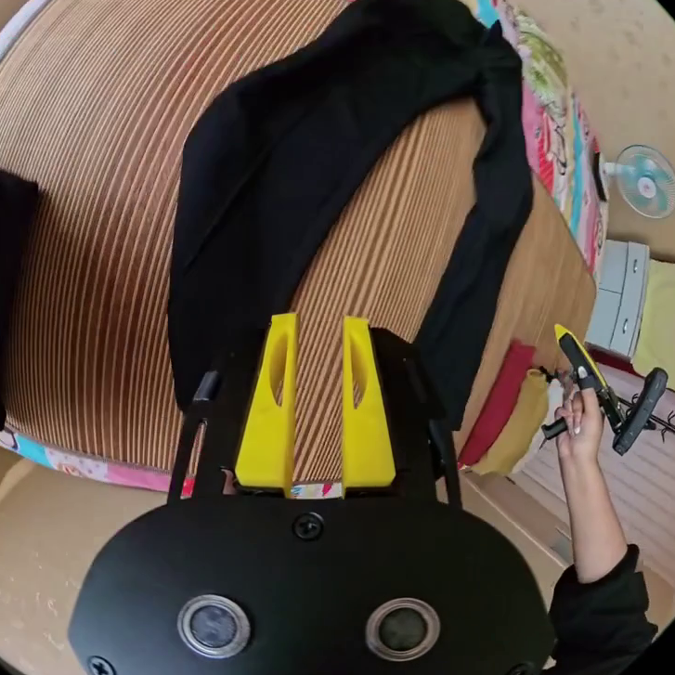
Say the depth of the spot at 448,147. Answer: I'd say 407 mm.
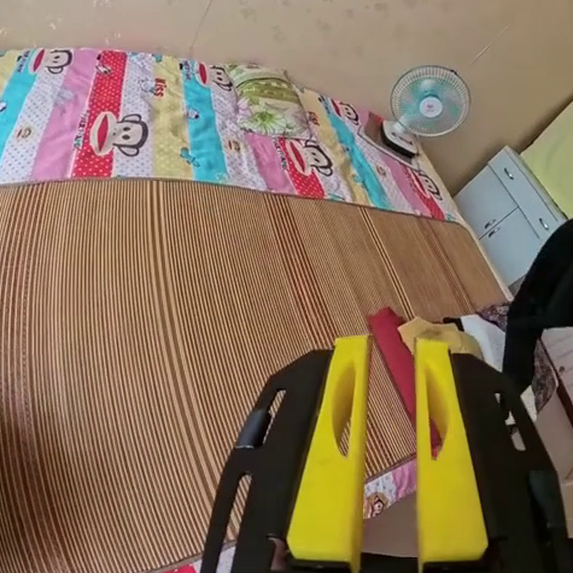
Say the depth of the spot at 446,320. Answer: I'd say 1050 mm.
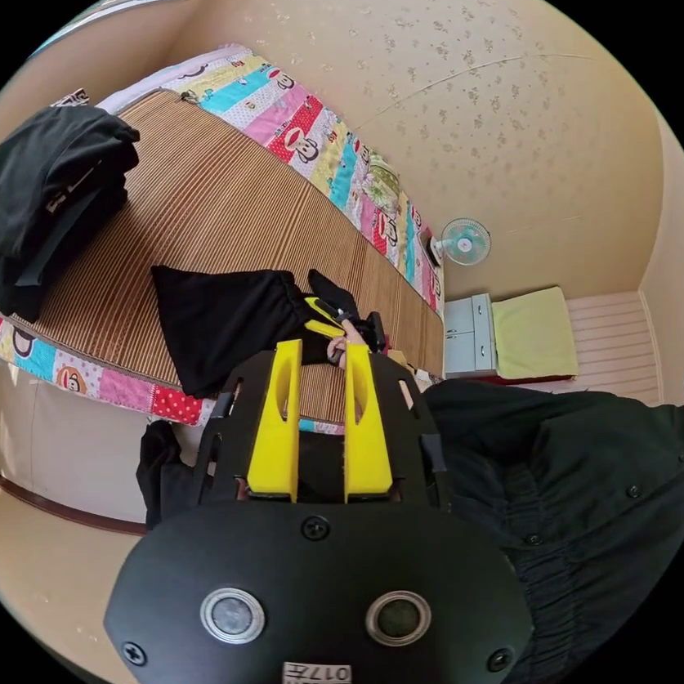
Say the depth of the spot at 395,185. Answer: I'd say 1435 mm.
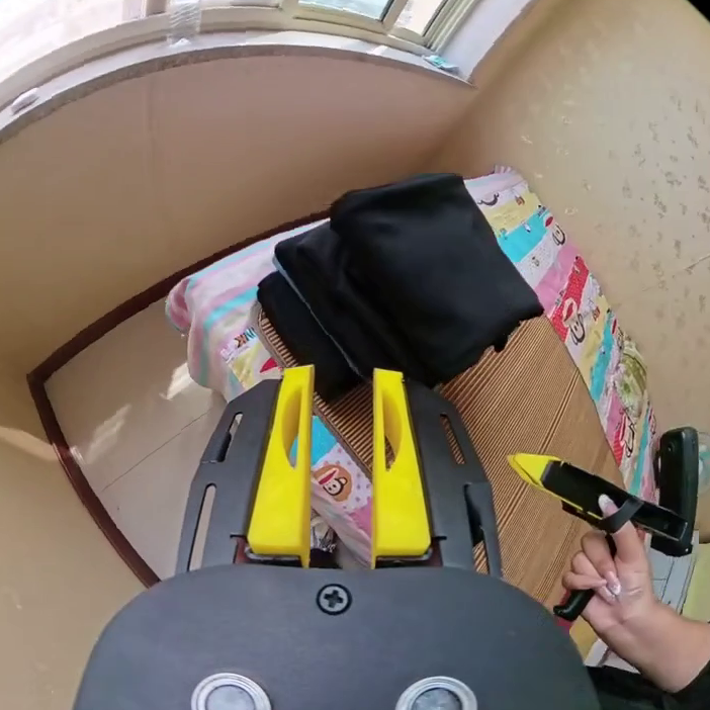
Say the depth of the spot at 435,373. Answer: I'd say 390 mm.
